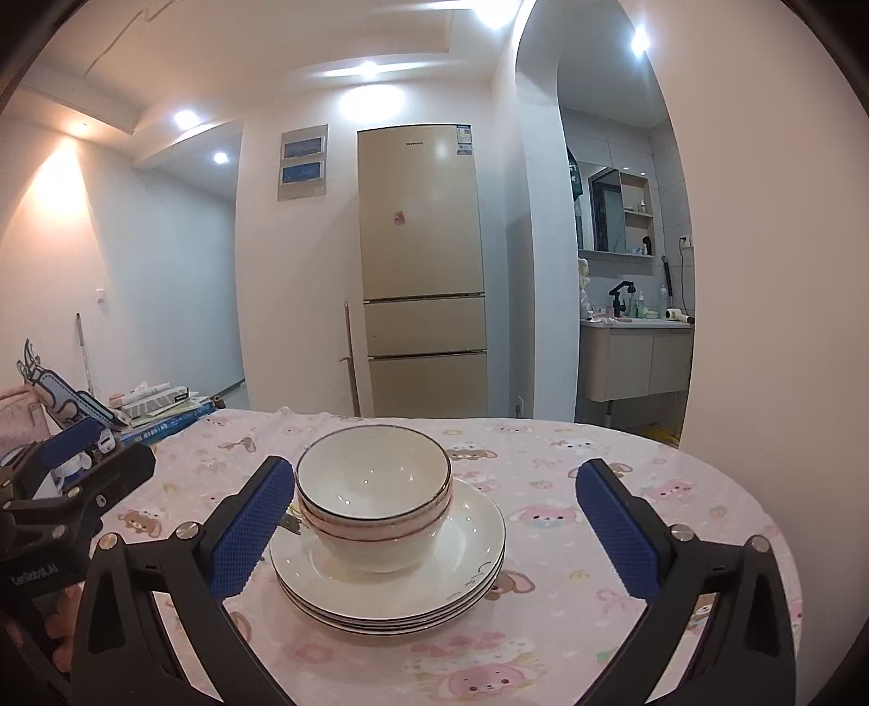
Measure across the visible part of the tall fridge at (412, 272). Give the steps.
Physical size ≈ 50.9 cm
Edge pixels: (362, 275), (481, 269)
Size in the image = √((481 - 362)² + (275 - 269)²) = 119 px
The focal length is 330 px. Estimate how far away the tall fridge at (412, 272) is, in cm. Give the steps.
Distance from the camera = focal length · physical size / size in the image = 330 · 50.9 / 119 = 141.2 cm
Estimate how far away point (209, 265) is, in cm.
296.4
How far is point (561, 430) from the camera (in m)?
0.566
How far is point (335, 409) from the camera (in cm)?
194.0
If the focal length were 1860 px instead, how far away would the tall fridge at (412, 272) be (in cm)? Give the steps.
Distance from the camera = focal length · physical size / size in the image = 1860 · 50.9 / 119 = 795.6 cm
